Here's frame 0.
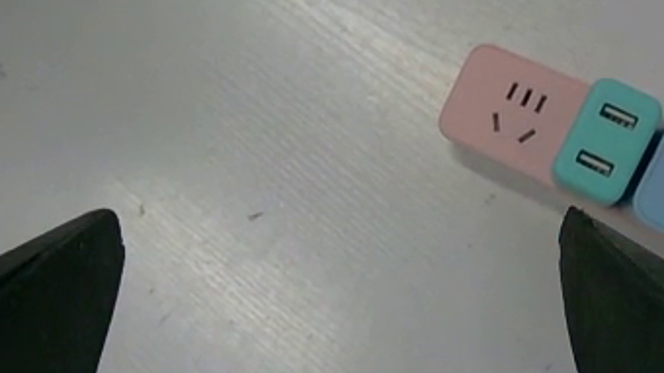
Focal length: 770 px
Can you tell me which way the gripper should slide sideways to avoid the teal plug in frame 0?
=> Left
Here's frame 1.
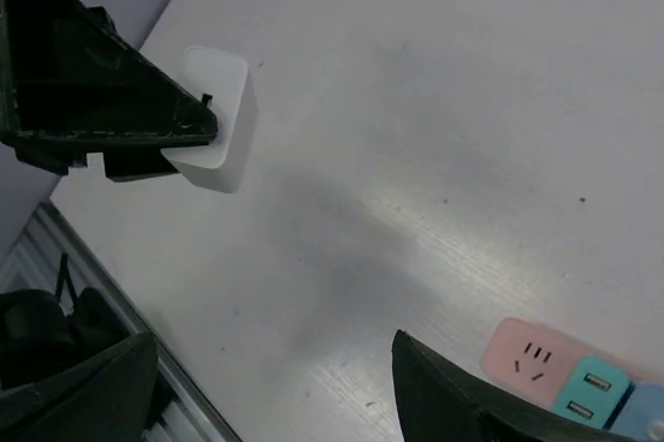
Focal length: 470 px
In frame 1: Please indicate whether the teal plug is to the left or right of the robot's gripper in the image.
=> Right
